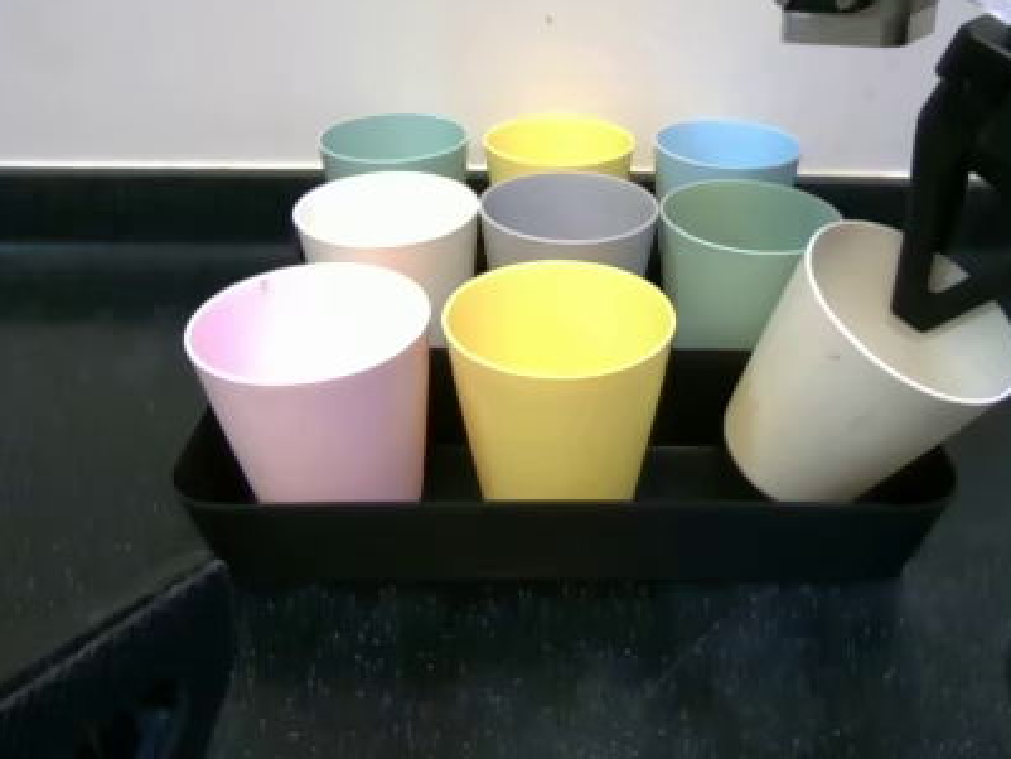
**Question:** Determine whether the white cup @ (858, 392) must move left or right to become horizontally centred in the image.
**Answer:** left

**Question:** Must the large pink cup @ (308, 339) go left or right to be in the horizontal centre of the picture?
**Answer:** right

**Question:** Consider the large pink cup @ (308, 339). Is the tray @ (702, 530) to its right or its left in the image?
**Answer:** right

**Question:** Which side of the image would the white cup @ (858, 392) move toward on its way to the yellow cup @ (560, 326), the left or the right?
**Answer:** left

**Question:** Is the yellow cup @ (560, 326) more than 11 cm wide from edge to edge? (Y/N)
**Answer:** N

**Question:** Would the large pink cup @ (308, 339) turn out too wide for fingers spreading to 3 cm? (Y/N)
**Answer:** Y

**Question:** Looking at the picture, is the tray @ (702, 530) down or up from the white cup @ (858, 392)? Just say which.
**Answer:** down

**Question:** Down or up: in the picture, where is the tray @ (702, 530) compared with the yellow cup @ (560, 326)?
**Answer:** down

